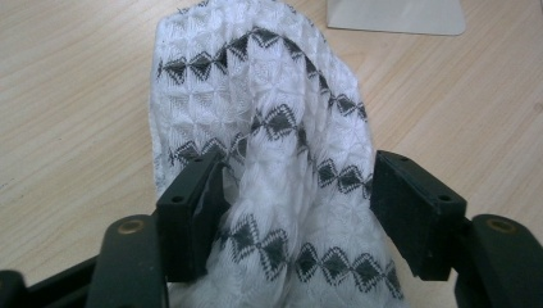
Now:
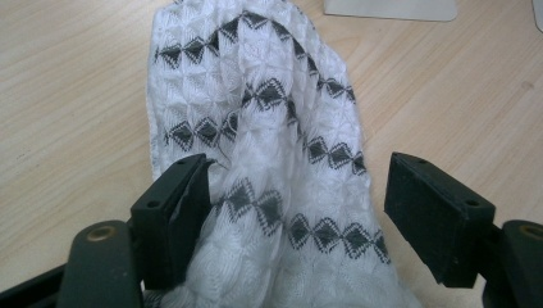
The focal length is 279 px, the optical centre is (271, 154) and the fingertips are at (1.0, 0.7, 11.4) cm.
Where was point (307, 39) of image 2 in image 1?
[319, 54]
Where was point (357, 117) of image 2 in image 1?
[369, 136]
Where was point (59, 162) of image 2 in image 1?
[47, 191]
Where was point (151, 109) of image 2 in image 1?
[154, 126]
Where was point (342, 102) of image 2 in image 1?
[353, 120]
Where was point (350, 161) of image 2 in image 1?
[360, 185]
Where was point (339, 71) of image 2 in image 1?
[350, 87]
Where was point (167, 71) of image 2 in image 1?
[171, 87]
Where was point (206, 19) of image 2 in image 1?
[214, 34]
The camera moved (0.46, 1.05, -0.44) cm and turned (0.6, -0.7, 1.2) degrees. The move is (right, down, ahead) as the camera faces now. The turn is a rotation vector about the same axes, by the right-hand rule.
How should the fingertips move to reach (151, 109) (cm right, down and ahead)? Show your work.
In image 1: (154, 126)
Lens distortion: small
Corrected for the turn = (154, 126) rotated by (-0.6, 0.7, -1.2) degrees = (158, 131)
Parallax in y = 131 - 109 = 22 px
Pixels from centre = 131 - 154 = -23 px
Depth = (focal length * move down - pixels from centre * move ahead) / parallax = (279 * 1.05 - (-23) * (-0.44)) / 22 = (292.95 - 10.12) / 22 = 282.83 / 22 = 12.9 cm
Right of the camera = (x - centre x) * depth / focal length = (151 - 271) * 12.9 / 279 = -5.5 cm
Down from the camera = (y - centre y) * depth / focal length = (109 - 154) * 12.9 / 279 = -2.1 cm
From the fingertips = (right, down, depth) - fingertips = (-5.5, -2.1, 12.9) - (1.0, 0.7, 11.4) = (-6.5, -2.8, 1.5) cm
Would closing now pinch that exact spot? no
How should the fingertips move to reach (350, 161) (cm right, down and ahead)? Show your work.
In image 1: (360, 185)
Lens distortion: small
Corrected for the turn = (360, 185) rotated by (-0.6, 0.7, -1.2) degrees = (365, 186)
Parallax in y = 186 - 161 = 25 px
Pixels from centre = 186 - 154 = 32 px
Depth = (focal length * move down - pixels from centre * move ahead) / parallax = (279 * 1.05 - 32 * (-0.44)) / 25 = (292.95 - (-14.08)) / 25 = 307.03 / 25 = 12.3 cm
Right of the camera = (x - centre x) * depth / focal length = (350 - 271) * 12.3 / 279 = 3.5 cm
Down from the camera = (y - centre y) * depth / focal length = (161 - 154) * 12.3 / 279 = 0.3 cm
From the fingertips = (right, down, depth) - fingertips = (3.5, 0.3, 12.3) - (1.0, 0.7, 11.4) = (2.5, -0.4, 0.9) cm
Would closing now pinch that exact spot? maybe
